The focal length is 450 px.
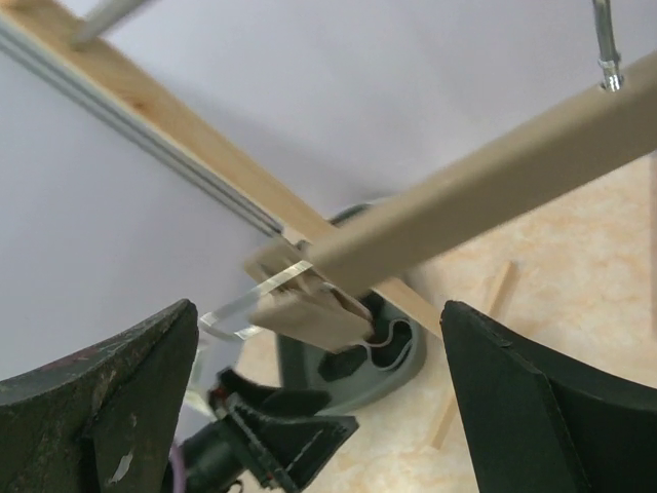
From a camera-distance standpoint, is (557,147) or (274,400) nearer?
(557,147)

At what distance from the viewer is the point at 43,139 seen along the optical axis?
0.733 m

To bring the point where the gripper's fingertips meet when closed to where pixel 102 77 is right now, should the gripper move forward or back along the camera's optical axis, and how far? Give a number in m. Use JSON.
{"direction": "forward", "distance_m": 0.109}

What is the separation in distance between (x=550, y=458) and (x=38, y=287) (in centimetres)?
80.6

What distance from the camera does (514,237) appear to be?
653 millimetres

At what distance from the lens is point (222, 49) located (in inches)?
25.33

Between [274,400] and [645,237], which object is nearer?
[274,400]

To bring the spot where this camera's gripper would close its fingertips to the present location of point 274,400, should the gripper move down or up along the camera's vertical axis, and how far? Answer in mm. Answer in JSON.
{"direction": "down", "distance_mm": 144}

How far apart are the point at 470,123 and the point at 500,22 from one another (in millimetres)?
161

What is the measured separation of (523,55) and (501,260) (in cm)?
27.9

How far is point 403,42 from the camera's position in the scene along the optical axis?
54.7 centimetres

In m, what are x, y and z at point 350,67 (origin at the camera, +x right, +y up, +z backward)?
(0.030, 0.244, -0.605)

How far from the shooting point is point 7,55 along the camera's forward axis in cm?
70.7

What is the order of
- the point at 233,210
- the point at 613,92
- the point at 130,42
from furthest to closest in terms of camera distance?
the point at 233,210 → the point at 130,42 → the point at 613,92

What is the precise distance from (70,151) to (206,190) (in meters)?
0.266

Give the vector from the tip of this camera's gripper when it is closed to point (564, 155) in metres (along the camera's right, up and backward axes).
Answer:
(0.086, 0.054, -0.007)

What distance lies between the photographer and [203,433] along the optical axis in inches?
15.86

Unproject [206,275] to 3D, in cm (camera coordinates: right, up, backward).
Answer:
(-25.7, -6.2, -94.3)

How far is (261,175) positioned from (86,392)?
27.0 cm

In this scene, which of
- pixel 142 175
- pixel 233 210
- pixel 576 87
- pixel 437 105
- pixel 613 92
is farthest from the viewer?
pixel 233 210

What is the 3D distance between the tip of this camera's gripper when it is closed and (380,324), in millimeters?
565

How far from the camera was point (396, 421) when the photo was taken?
0.628 meters

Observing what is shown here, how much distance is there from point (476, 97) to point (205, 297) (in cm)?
64.9

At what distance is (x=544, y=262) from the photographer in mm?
605

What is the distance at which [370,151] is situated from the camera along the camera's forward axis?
2.461 feet

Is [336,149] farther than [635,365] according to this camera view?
Yes

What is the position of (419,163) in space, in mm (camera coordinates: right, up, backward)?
(152, 138, -743)
